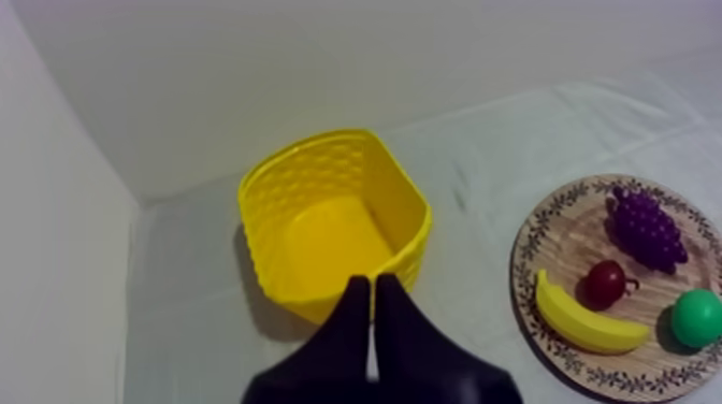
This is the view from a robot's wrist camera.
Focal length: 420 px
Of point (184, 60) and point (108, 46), point (108, 46) is higher.
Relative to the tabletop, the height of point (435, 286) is 0.000 m.
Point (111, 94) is 0.219 m above the tabletop.
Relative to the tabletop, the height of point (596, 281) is 0.038 m.
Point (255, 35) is 0.218 m above the tabletop.
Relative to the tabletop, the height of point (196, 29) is 0.258 m.
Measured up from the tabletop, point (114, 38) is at 0.299 m.
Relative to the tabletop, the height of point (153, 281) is 0.000 m.
